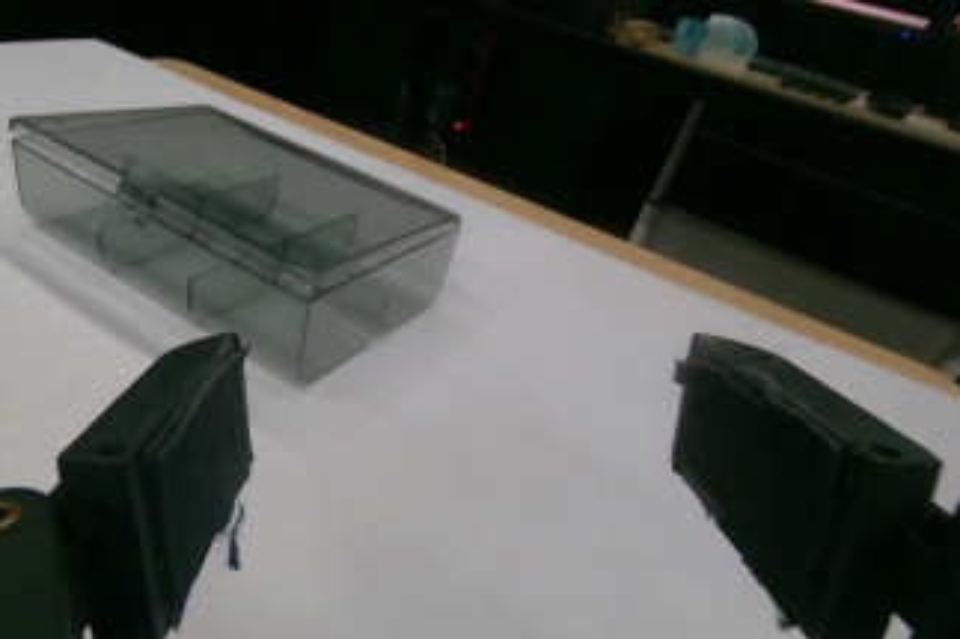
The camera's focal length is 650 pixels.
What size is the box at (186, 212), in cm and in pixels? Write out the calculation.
Actual size ≈ 20.9 cm
Endpoints: (15, 136), (411, 313)
Size in pixels = sqrt((411 - 15)^2 + (313 - 136)^2) = 434 px
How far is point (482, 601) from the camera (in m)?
0.201
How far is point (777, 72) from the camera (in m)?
1.206
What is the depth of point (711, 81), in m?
1.008
